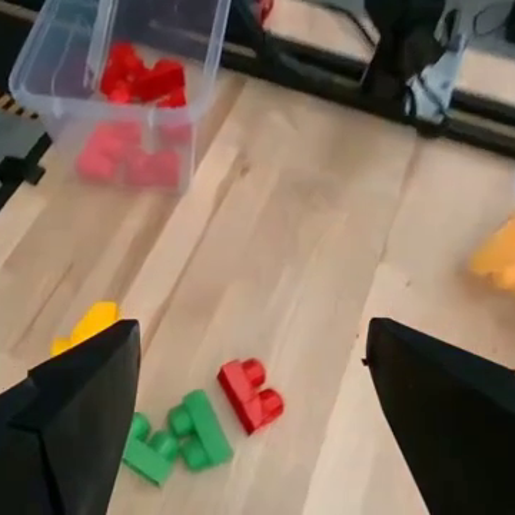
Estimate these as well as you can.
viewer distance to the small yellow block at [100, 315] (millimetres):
443
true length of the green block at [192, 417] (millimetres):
59
